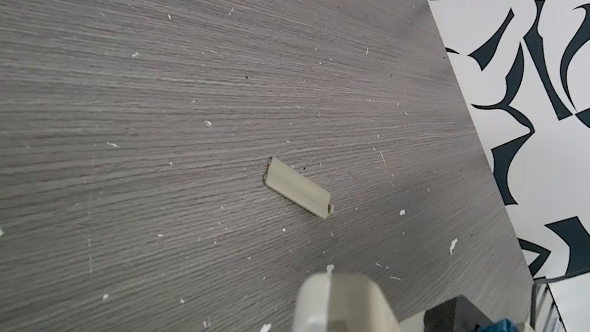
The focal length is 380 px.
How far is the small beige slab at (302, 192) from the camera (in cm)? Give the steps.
Physical size ≈ 6.3 cm
Endpoints: (267, 168), (332, 212)
Size in pixels = sqrt((332 - 267)^2 + (212 - 168)^2) = 78 px
Depth = focal length * physical size / size in pixels = 380 * 6.3 / 78 = 30.7 cm
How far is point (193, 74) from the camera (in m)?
0.252
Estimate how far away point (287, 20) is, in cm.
35.7
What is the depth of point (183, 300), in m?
0.199
